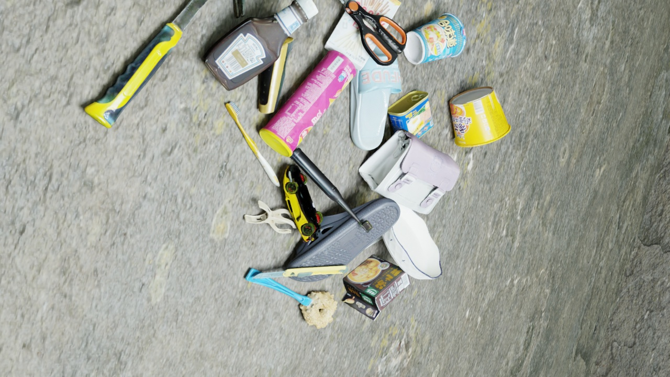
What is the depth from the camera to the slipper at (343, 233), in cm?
100.3
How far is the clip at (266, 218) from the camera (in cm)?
91.1
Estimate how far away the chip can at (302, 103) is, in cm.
88.9
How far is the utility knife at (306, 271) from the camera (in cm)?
96.0
